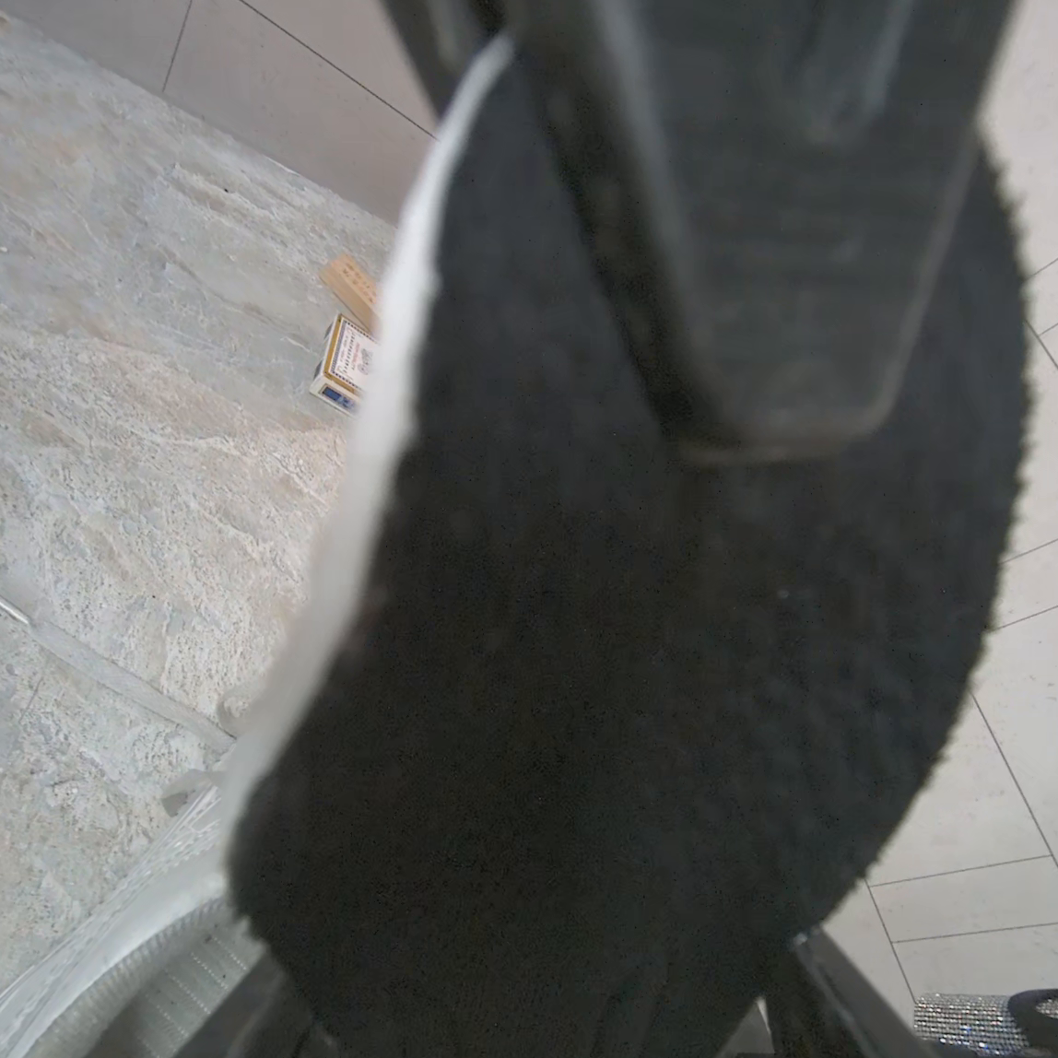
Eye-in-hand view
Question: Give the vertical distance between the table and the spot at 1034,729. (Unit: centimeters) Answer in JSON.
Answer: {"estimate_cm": 22.0}

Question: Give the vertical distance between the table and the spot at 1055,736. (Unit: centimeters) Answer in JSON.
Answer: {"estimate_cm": 22.8}

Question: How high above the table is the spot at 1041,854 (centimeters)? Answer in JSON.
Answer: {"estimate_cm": 18.8}

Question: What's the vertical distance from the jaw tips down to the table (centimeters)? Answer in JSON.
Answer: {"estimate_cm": 21.0}

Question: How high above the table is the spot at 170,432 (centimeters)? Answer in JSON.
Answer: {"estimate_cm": 0.0}

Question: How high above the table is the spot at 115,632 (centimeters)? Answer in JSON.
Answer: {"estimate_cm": 0.0}

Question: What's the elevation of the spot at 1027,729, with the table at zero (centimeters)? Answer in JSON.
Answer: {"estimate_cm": 21.6}

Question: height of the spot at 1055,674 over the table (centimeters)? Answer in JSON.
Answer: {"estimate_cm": 24.6}

